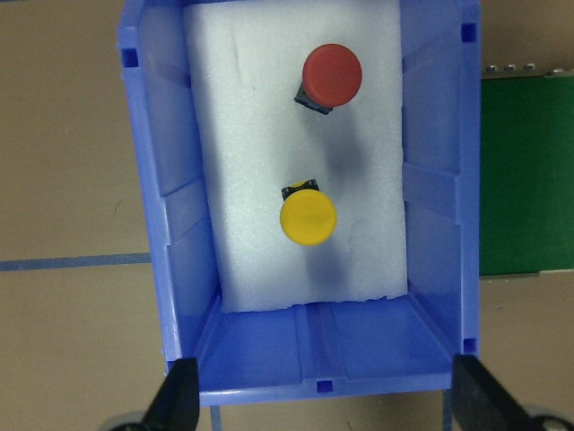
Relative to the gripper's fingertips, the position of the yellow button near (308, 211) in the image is higher.
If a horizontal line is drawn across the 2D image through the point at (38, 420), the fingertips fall above it.
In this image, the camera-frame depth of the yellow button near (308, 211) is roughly 27.8 centimetres.
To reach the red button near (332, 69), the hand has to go right.
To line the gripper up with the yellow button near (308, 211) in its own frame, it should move 0.1 centimetres left and 4.8 centimetres up.
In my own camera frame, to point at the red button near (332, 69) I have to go up.
